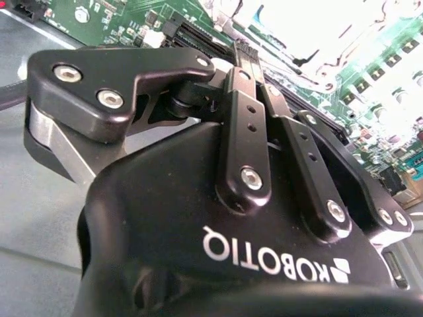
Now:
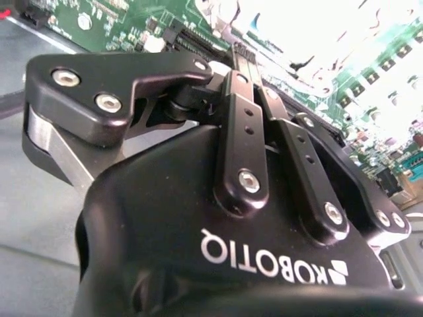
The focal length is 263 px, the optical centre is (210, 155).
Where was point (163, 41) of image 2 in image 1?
[163, 35]
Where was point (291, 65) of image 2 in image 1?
[294, 61]
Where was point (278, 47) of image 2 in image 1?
[281, 41]
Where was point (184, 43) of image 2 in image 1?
[185, 38]
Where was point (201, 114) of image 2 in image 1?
[203, 111]
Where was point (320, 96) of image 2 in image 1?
[324, 92]
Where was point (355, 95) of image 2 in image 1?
[359, 91]
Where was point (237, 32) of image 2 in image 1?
[239, 26]
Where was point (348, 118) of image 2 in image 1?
[352, 115]
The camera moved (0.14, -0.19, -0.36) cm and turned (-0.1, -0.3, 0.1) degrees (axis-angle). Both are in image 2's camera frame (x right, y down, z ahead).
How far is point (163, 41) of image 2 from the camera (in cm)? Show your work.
In image 1: (163, 35)
Lens distortion: small
With the camera's turn undone = (163, 35) rotated by (0.1, 0.3, -0.1) degrees = (164, 35)
Disparity in y = 35 - 41 = -6 px, too small to triangulate
Estimated depth ≈ 14.1 cm
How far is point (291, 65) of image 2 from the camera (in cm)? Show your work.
In image 1: (294, 61)
Lens distortion: small
With the camera's turn undone = (294, 61) rotated by (0.1, 0.3, -0.1) degrees = (295, 60)
Disparity in y = 60 - 65 = -5 px, too small to triangulate
Estimated depth ≈ 15.1 cm
